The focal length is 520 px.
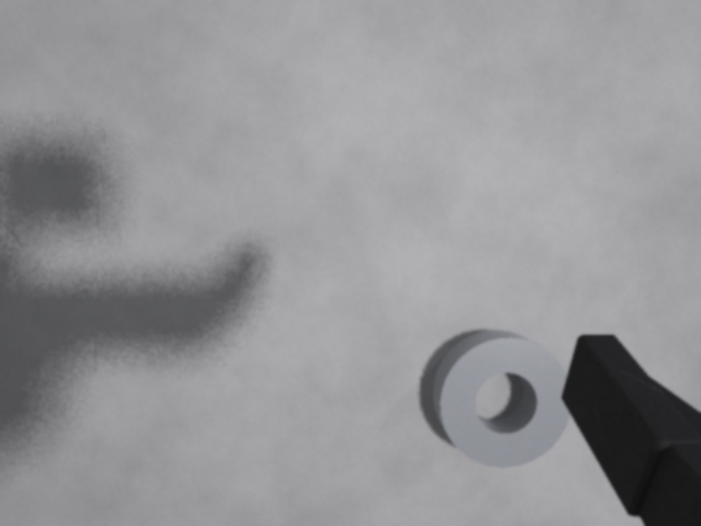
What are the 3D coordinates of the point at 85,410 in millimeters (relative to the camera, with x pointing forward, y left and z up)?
(277, 140, -78)

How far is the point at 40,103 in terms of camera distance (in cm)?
26.3

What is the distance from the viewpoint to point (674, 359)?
0.29m

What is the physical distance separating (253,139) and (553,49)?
0.16m

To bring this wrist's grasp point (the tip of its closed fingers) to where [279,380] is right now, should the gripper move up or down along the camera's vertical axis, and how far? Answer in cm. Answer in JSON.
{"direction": "down", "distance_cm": 4.5}

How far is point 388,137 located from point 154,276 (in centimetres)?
14.2

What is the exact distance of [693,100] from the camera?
10.89 inches

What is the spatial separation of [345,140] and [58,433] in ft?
0.71

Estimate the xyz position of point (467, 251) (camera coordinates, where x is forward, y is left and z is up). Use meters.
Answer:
(0.278, -0.062, 0.006)

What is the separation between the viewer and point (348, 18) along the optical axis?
26.6 centimetres

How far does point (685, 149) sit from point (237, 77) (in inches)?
9.40

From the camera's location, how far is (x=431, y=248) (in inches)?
10.93

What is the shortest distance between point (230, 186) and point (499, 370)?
0.17 metres

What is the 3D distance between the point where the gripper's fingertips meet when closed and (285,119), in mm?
202

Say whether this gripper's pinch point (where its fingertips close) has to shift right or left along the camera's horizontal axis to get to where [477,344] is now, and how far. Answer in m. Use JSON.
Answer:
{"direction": "right", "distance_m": 0.079}

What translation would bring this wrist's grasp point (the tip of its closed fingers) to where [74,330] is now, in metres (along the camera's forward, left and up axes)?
(0.184, 0.130, -0.017)

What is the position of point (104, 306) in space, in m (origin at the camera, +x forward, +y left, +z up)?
(0.273, 0.128, -0.023)

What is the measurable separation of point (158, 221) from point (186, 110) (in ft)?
0.19

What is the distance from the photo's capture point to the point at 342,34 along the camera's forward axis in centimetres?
26.6

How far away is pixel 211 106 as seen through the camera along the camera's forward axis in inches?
10.49

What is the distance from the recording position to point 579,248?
0.28 m

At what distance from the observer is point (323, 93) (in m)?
0.27
